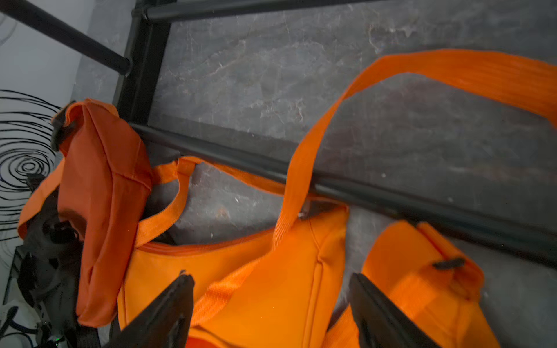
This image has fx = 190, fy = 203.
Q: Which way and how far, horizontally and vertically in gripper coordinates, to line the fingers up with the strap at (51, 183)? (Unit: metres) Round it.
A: 0.37 metres left, 0.07 metres down.
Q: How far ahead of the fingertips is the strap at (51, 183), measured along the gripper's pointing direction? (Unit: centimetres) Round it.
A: 22 centimetres.
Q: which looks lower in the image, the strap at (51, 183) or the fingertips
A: The fingertips.
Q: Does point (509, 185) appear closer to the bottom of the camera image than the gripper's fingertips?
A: No.
